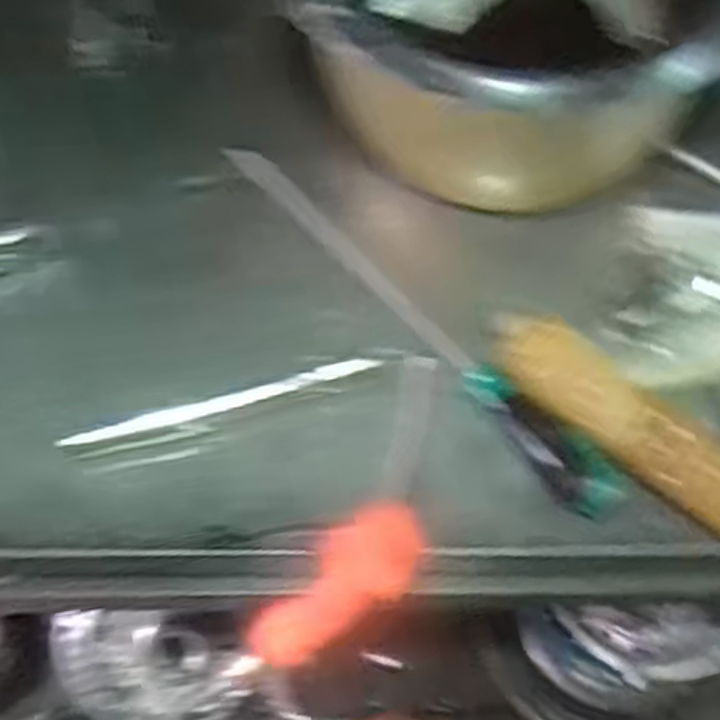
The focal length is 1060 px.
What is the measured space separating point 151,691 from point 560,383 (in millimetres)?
495

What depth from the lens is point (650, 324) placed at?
2.186 feet

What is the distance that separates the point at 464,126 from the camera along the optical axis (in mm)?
743

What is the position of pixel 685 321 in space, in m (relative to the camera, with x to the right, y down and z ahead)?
(0.206, -0.024, 0.663)

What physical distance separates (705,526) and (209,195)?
422 mm

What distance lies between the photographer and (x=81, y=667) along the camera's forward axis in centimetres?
89.1

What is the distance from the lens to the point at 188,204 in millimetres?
785

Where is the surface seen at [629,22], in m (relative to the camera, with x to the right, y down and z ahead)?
(0.175, -0.212, 0.709)

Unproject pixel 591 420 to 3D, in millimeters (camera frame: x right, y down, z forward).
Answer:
(135, 35, 603)

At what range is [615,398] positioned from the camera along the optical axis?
2.016 feet

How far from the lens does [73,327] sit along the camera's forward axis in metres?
0.730

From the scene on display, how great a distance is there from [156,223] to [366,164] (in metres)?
0.152

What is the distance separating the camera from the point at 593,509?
0.605 m

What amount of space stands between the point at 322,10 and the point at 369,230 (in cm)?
17.2

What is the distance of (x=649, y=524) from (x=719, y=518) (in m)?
0.040

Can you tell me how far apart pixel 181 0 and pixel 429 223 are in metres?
0.258

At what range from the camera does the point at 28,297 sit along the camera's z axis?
2.323 ft

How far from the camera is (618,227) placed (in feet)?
2.466
